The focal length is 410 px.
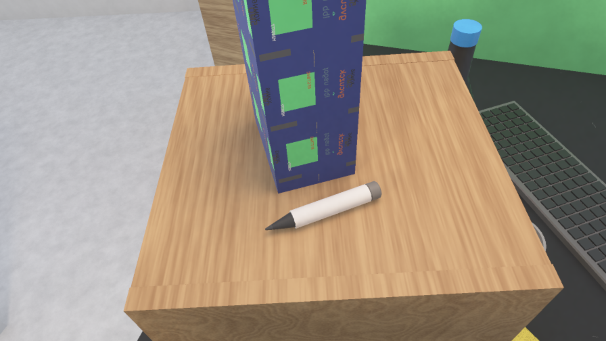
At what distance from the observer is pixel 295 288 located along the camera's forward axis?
269 mm

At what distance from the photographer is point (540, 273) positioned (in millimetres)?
267

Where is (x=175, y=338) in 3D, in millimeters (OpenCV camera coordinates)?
(-96, 126, 306)

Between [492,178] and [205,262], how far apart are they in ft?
0.747

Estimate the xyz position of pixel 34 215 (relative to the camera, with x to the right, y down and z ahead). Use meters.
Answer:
(-1.199, 0.201, 1.819)

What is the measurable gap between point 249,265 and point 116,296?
148.8 cm

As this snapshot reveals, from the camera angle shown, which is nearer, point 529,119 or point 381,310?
point 381,310

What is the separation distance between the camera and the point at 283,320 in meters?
0.286

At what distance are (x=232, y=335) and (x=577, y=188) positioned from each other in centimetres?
60.3

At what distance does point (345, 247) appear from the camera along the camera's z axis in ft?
0.943

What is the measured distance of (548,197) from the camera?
0.640 metres

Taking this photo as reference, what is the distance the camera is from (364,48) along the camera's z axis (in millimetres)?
964

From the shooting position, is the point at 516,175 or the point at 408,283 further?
the point at 516,175

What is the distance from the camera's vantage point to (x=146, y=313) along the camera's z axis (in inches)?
10.60

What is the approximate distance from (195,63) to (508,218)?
2.482 m

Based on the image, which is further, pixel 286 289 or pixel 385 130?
pixel 385 130

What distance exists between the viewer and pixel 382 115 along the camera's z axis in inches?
14.78
